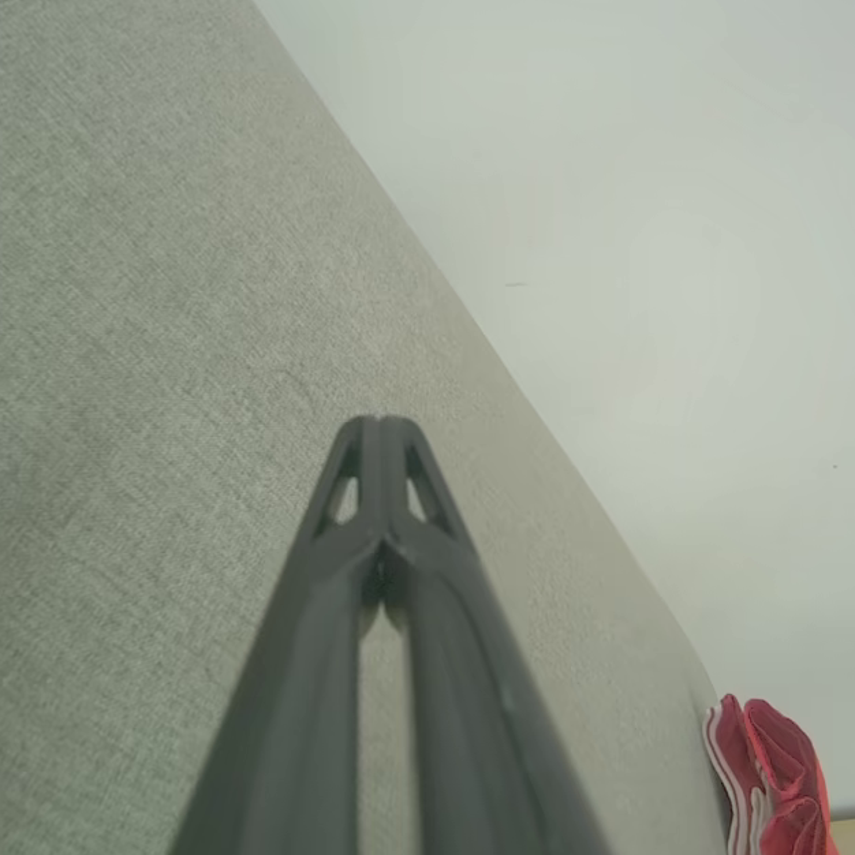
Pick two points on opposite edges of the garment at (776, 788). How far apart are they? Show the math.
True size ≈ 6.8 cm
Edge pixels: (728, 798), (823, 780)
Size in the image = √((823 − 728)² + (798 − 780)²) = 97 px
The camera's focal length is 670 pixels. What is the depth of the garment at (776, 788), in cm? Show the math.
Distance = focal length × true size / size in the image = 670 × 6.8 / 97 = 47.0 cm
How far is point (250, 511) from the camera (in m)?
0.20
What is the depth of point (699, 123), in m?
0.54
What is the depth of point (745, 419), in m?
0.71
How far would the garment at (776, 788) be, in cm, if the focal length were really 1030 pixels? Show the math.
Distance = focal length × true size / size in the image = 1030 × 6.8 / 97 = 72.2 cm
